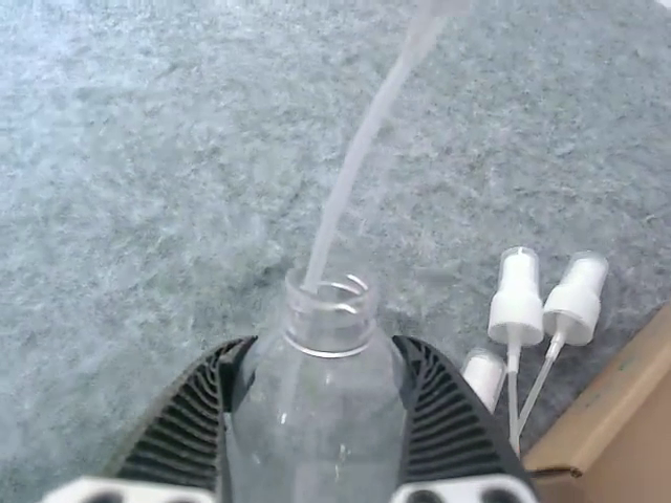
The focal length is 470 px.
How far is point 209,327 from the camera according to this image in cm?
20.7

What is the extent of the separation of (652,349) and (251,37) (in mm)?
254

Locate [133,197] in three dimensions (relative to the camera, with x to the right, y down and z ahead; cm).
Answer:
(-10.1, -2.6, 22.6)

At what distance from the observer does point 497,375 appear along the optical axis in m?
0.196

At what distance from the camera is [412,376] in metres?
0.110

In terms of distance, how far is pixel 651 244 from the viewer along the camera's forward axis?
0.239m

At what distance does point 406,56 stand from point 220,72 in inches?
4.24

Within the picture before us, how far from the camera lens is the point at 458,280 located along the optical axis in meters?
0.222

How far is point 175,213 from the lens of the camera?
0.224 meters

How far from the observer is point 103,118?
0.244 m

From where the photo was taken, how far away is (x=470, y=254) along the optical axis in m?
0.228

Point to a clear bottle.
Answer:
[326, 388]

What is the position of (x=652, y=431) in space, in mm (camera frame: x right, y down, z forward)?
(134, 78, 205)

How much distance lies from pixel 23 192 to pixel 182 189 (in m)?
0.072

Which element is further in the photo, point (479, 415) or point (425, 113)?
point (425, 113)

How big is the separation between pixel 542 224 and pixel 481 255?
1.50 inches

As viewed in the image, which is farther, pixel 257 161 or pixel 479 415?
pixel 257 161

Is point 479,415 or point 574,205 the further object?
point 574,205
